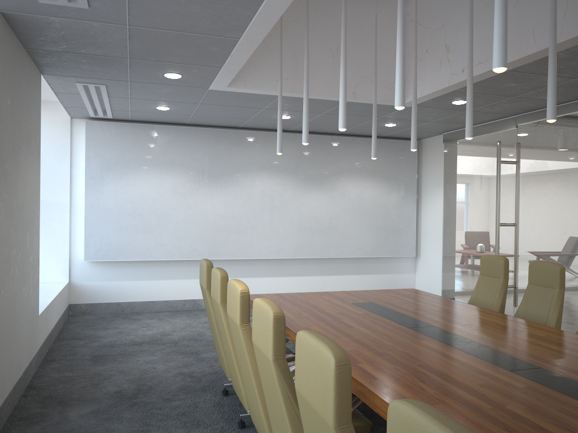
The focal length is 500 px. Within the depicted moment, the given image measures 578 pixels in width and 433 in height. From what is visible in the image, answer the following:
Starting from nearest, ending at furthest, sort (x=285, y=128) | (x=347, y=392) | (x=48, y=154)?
(x=347, y=392), (x=48, y=154), (x=285, y=128)

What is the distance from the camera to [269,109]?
7.85 m

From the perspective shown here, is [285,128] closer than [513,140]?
No

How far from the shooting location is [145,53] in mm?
5154

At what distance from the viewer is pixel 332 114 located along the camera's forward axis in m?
8.18

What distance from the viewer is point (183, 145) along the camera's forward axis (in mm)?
9239

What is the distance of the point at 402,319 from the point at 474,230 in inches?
195

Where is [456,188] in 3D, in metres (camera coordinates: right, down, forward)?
(3.20, -0.53, 9.58)

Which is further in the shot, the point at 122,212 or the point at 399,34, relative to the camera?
the point at 122,212

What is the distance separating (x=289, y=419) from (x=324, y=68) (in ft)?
17.5

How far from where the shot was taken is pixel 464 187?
368 inches

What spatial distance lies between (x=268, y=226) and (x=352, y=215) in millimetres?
1798

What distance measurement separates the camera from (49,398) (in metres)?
4.97

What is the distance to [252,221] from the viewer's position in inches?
380

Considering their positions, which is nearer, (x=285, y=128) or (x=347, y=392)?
(x=347, y=392)

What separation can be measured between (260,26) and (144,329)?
5.36m

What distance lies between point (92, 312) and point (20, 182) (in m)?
4.63

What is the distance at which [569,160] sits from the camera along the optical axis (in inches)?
280

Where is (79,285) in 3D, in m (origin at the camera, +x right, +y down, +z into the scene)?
(-3.73, 1.22, 8.93)

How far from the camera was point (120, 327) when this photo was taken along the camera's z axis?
8.00 metres

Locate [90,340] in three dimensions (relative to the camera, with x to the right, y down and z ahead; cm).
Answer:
(-285, 179, 719)

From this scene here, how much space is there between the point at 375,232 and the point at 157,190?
447 cm

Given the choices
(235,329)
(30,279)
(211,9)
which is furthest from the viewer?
(30,279)
